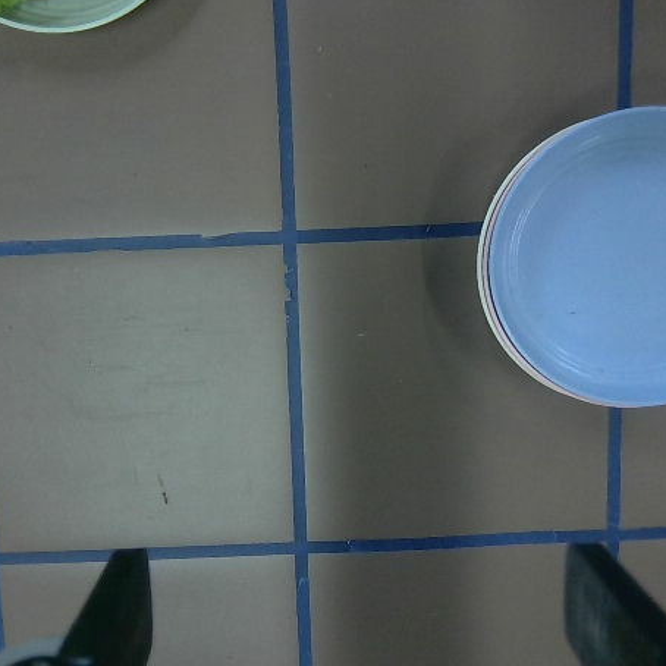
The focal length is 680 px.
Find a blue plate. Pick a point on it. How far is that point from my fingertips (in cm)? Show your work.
Where the fingertips would meet: at (352, 560), depth ≈ 16.0 cm
Blue plate: at (627, 244), depth ≈ 49.0 cm
Forward = object depth - fingertip depth = 49.0 - 16.0 = 33.0 cm
Right of the fingertips ≈ 22.2 cm
Down from the fingertips ≈ -10.8 cm
Distance = √(forward² + right² + down²) = √(33.0² + 22.2² + (-10.8)²) = 41.2 cm
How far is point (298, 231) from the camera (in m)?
0.499
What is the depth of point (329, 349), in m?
0.510
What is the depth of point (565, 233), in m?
0.488
